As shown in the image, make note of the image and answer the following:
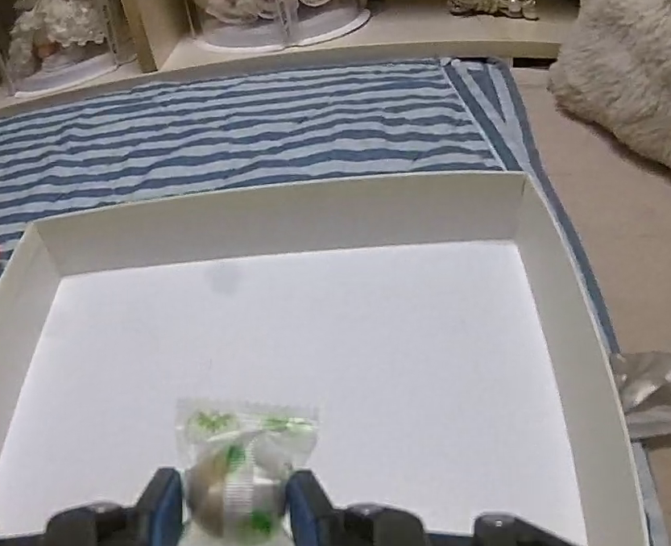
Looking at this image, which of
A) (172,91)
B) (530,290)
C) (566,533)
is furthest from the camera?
(172,91)

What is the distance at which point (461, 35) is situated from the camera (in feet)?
1.93

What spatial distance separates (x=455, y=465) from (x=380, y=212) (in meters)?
0.17

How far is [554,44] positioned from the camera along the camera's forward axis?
22.35 inches

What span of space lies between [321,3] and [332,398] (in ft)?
1.49

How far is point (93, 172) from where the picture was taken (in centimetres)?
47.9

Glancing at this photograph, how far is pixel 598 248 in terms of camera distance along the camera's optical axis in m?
0.40

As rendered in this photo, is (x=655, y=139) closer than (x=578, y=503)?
No

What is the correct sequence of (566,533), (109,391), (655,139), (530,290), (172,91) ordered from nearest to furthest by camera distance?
(566,533) < (109,391) < (530,290) < (655,139) < (172,91)

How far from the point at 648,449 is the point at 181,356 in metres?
0.27

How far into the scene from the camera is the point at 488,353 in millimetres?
325

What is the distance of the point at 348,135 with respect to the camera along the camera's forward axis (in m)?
0.47

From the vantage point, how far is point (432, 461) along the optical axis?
0.923ft

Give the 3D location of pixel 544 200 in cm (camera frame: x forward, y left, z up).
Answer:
(33.4, -12.2, 4.4)

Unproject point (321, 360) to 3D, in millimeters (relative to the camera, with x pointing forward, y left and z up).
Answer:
(330, 7, -48)

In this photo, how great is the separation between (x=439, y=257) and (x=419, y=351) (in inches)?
2.99

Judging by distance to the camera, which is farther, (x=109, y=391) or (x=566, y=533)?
(x=109, y=391)

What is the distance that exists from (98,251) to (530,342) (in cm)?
28.4

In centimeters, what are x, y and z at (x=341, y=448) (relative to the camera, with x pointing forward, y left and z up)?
(29.0, -0.4, -8.6)

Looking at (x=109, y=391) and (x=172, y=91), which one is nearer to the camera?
(x=109, y=391)

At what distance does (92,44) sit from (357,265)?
1.474ft

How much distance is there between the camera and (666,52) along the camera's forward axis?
0.39 m

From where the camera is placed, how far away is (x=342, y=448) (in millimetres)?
290
